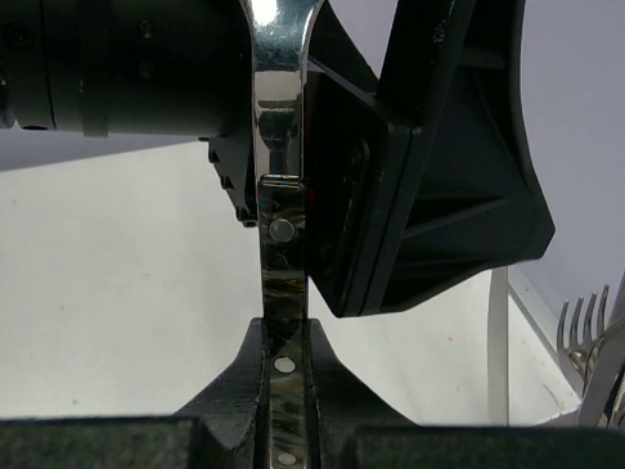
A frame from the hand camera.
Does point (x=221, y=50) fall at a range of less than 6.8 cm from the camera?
No.
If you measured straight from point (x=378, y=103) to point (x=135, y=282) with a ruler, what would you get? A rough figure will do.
38 cm.
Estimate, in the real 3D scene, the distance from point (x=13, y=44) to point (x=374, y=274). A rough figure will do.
9 cm.
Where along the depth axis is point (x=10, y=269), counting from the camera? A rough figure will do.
44 cm.
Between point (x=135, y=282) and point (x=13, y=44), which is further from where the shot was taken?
Point (x=135, y=282).
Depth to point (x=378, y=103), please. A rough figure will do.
11 cm.
